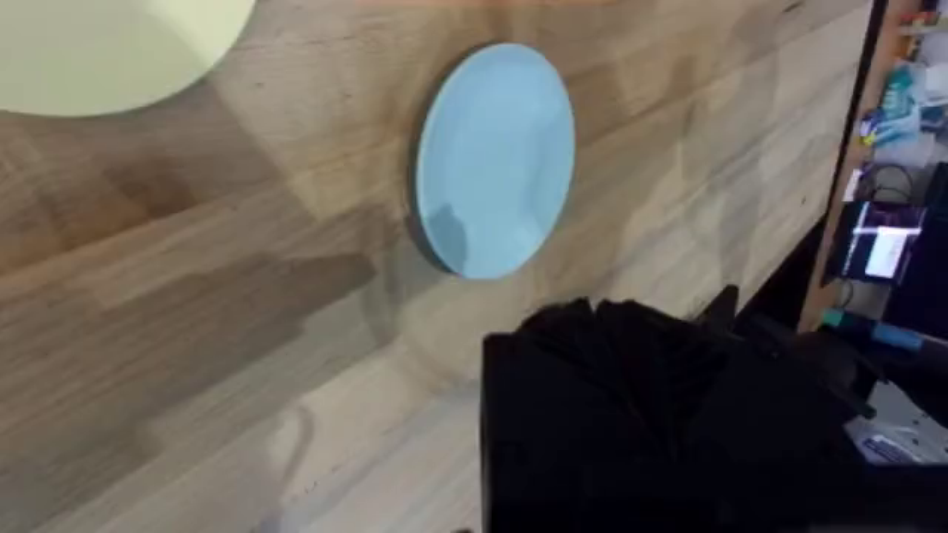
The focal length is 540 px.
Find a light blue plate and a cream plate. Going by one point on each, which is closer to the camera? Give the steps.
Light blue plate: pixel (496, 160), depth ≈ 26.9 cm
Cream plate: pixel (102, 54), depth ≈ 14.3 cm
Depths: 14.3 < 26.9
Answer: cream plate
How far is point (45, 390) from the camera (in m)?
0.159
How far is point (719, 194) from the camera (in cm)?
51.4
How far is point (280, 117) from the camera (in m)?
0.188
